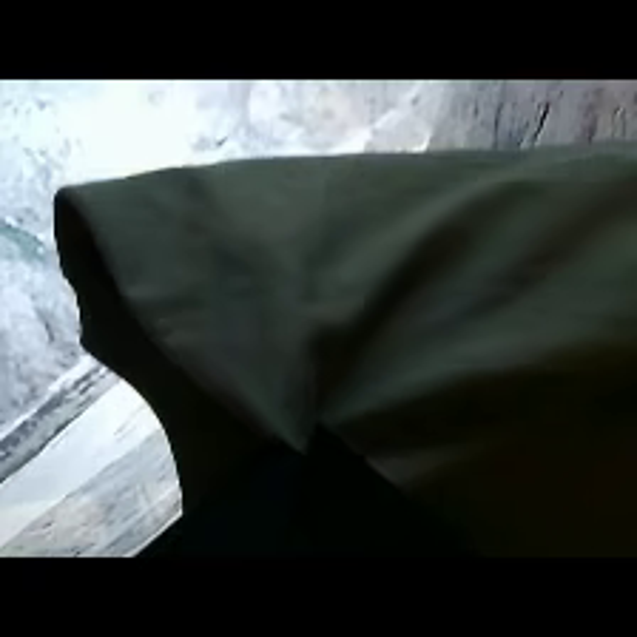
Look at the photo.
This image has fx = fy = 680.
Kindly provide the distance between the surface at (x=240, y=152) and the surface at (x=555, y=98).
149 mm

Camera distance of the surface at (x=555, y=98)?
311 mm

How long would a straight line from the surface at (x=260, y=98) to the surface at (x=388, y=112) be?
56 mm

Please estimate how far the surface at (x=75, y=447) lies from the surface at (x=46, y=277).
69 mm

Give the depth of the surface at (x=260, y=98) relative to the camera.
278 mm

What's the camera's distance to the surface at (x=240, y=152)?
276 mm

